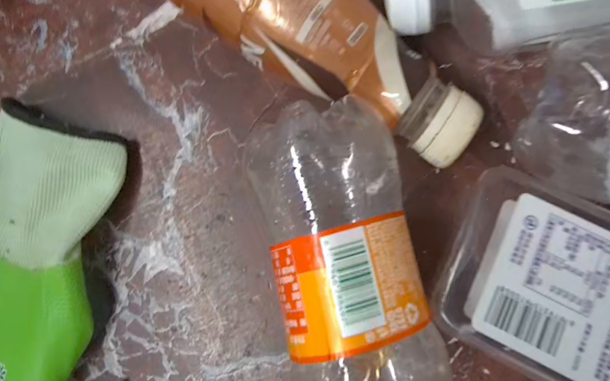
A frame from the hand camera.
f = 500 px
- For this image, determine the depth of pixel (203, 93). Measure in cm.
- Somewhere near 26.1 cm.
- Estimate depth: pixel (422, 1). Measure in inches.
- Estimated at 8.1 in.
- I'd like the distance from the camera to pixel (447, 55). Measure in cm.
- Estimated at 23.7 cm.
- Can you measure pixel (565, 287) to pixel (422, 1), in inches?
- Roughly 4.8 in.
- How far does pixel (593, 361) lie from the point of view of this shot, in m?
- It's roughly 0.183 m from the lens.
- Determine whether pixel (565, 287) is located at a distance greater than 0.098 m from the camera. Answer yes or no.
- yes
